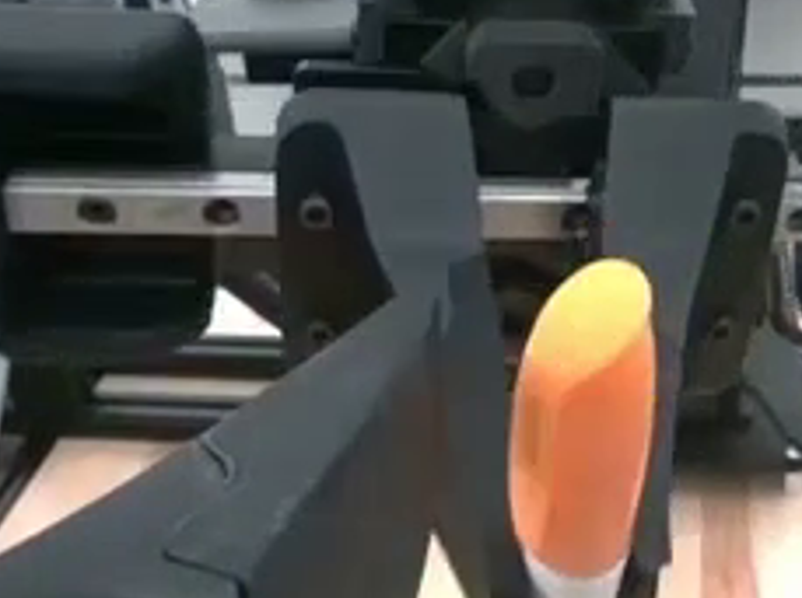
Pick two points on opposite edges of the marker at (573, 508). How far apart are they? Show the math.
Real size ≈ 1.3 cm
Edge pixels: (512, 504), (634, 513)
Size in pixels = √((634 − 512)² + (513 − 504)²) = 122 px
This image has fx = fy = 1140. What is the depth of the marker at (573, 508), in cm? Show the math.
Depth = focal length × real size ÷ size in pixels = 1140 × 1.3 ÷ 122 = 12.1 cm
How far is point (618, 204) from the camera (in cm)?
17.3
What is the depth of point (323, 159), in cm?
17.3
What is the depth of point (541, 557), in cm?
12.2
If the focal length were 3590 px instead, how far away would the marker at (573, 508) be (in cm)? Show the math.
Depth = focal length × real size ÷ size in pixels = 3590 × 1.3 ÷ 122 = 38.3 cm
